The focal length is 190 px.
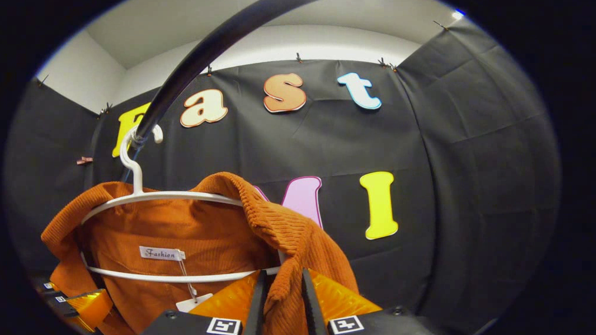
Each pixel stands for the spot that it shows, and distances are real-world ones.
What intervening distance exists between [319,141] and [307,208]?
30.8cm

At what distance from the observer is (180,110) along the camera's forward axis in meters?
0.739

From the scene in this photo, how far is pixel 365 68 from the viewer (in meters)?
1.003

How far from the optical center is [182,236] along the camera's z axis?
15.0 centimetres

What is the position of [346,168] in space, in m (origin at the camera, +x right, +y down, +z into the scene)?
(0.192, 0.003, 0.727)

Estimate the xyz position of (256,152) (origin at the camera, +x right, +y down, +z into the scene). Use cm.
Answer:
(-15.8, -6.6, 70.8)

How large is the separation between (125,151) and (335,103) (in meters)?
0.844

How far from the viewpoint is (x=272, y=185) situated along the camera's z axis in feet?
2.204

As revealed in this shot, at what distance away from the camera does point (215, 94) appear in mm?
789

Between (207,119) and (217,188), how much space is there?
2.351ft

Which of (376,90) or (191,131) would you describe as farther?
(376,90)

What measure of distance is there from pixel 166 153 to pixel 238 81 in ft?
1.735

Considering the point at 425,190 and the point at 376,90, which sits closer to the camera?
the point at 425,190

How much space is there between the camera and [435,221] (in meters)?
0.702

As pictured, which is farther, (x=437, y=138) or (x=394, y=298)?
(x=437, y=138)

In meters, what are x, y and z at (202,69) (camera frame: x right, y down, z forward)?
(-0.060, -0.076, 0.098)

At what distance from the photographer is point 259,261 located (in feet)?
0.492

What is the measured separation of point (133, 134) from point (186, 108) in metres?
0.747

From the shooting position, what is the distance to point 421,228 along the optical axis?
684 millimetres

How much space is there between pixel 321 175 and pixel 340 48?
123.6cm

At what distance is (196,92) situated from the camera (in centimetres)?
78.6
